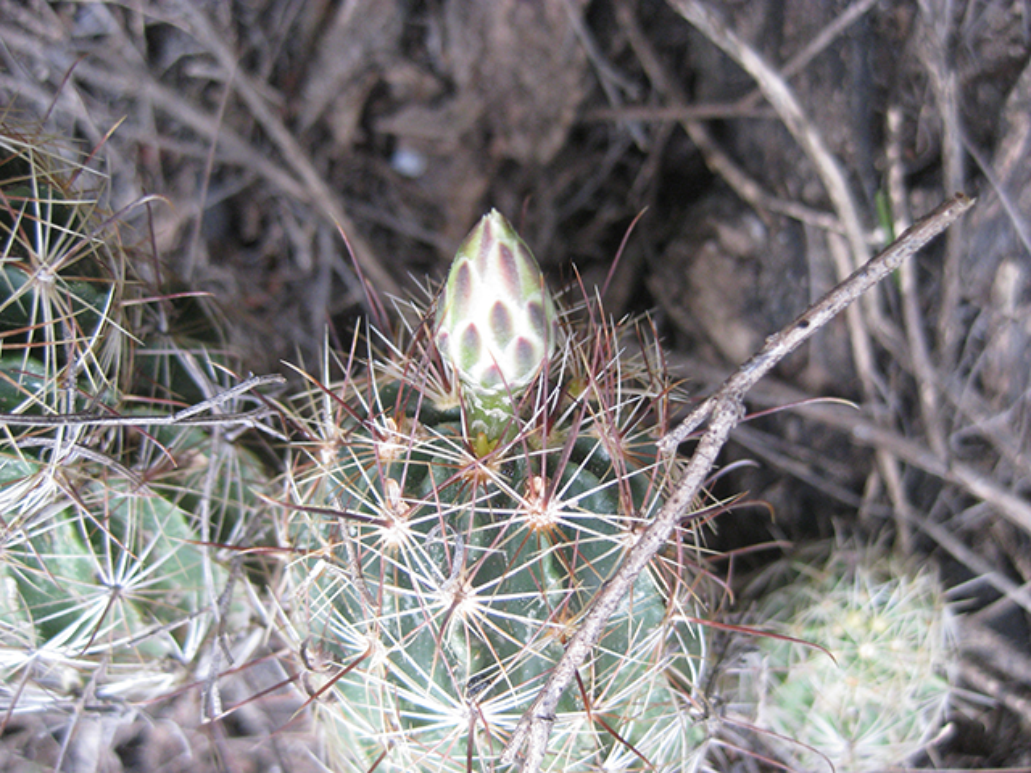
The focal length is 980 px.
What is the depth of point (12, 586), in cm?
11.5
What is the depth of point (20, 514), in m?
0.112
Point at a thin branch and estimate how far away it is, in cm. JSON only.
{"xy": [699, 469], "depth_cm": 10.4}
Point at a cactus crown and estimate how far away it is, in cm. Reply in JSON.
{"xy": [495, 326], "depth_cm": 10.0}
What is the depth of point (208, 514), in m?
0.125
